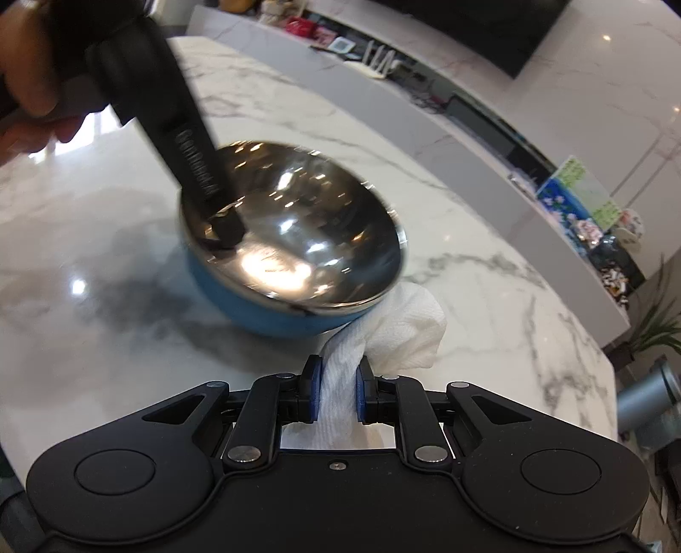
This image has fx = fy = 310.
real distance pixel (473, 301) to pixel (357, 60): 1.653 metres.
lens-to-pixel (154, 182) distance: 0.228 metres.
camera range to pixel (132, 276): 0.174 metres.
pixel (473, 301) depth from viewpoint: 0.315 metres.
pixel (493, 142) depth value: 1.391 metres.
